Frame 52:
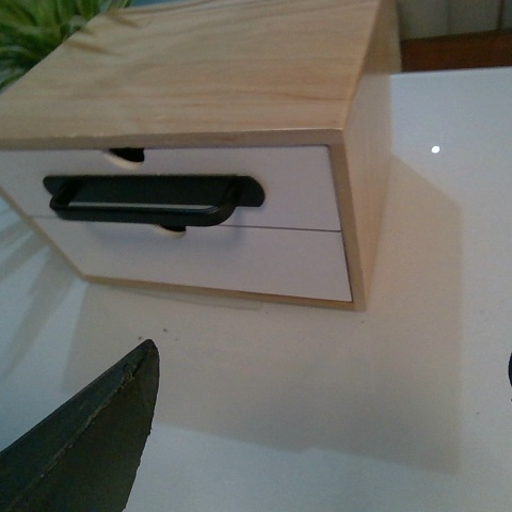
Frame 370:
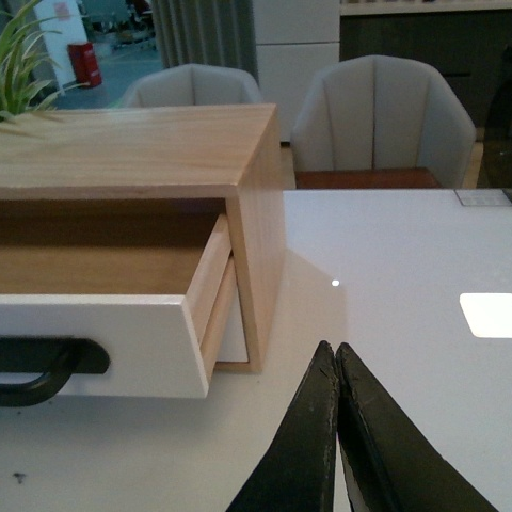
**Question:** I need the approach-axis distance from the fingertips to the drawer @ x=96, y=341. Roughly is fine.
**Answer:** around 0.12 m

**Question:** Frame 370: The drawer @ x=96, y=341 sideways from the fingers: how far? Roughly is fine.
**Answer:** 0.13 m left

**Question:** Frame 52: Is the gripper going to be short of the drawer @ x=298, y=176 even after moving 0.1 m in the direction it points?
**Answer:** yes

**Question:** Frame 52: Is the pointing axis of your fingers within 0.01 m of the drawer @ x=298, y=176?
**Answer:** no

